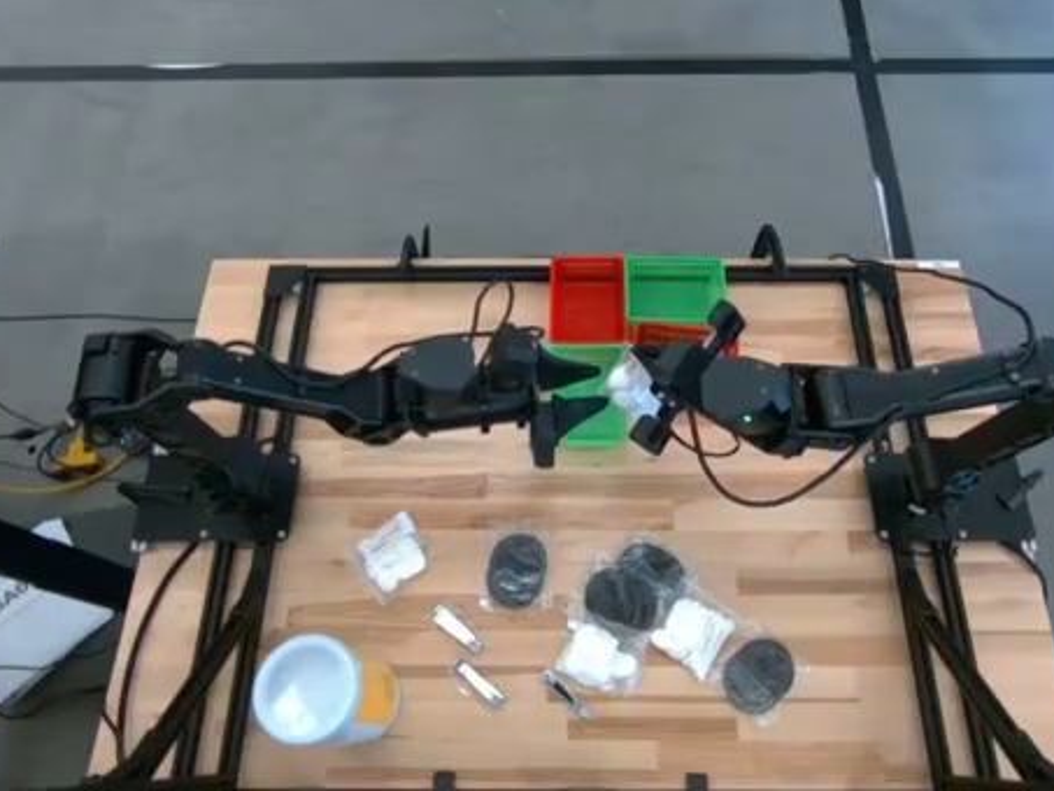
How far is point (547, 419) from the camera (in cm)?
76.5
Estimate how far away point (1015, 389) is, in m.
0.656
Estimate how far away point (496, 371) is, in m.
0.795
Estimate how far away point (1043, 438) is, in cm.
77.2
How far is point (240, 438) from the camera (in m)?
0.907
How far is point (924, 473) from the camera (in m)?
0.892
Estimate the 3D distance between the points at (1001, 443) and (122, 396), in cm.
88.2
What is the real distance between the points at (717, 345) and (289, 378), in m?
0.446
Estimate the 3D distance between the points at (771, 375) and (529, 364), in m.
0.246
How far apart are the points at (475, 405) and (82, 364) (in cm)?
36.9
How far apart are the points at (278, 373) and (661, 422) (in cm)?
39.1
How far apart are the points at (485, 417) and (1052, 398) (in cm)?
54.5
